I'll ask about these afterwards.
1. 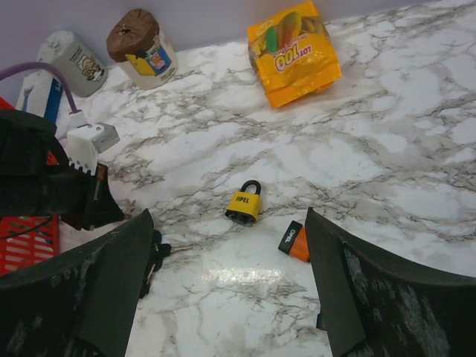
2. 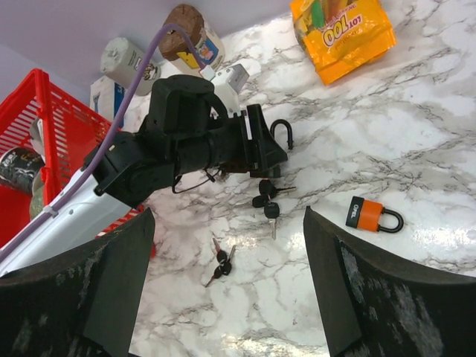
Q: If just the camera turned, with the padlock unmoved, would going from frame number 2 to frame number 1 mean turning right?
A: yes
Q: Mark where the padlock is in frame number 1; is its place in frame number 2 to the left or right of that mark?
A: right
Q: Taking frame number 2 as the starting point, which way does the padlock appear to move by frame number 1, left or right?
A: left
